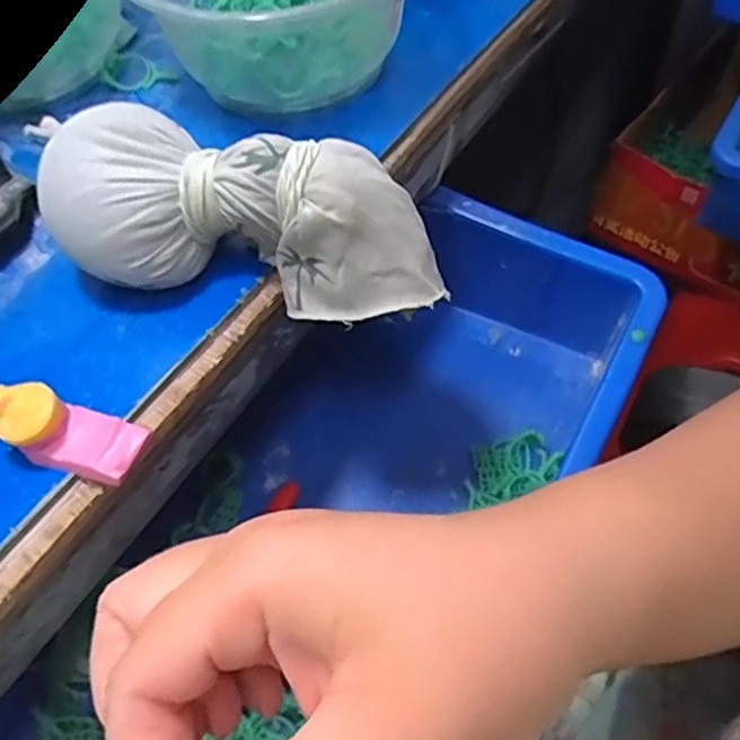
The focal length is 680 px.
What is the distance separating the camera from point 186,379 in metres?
0.242

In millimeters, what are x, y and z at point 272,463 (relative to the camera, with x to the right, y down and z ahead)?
(-53, 50, 369)

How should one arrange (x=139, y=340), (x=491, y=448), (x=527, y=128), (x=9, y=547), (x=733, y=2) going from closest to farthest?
1. (x=9, y=547)
2. (x=139, y=340)
3. (x=491, y=448)
4. (x=733, y=2)
5. (x=527, y=128)

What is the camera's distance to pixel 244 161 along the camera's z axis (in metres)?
0.233

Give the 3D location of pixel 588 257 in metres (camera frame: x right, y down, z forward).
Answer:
(0.110, -0.057, 0.346)

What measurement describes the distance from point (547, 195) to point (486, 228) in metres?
0.861

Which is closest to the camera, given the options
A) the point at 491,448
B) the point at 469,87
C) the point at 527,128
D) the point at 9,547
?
the point at 9,547

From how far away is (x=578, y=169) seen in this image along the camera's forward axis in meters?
1.083

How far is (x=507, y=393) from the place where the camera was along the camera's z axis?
0.391 metres

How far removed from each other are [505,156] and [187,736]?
3.593 ft

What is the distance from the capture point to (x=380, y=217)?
244 millimetres

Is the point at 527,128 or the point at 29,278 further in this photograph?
the point at 527,128

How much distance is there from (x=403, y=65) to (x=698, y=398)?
25.1 cm

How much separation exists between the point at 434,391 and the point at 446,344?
0.033 meters

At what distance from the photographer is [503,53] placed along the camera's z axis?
0.361 meters

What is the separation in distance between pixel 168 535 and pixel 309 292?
0.155 metres

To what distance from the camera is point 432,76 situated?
0.339 metres

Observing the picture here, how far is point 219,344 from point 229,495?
5.17 inches

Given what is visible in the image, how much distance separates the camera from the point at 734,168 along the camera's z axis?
447 millimetres

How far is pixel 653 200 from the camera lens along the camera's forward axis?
1.926 ft

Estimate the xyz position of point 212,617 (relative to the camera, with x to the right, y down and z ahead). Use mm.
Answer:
(-33, 51, 142)

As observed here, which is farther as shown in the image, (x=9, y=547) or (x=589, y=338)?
(x=589, y=338)

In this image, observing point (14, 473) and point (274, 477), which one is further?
point (274, 477)
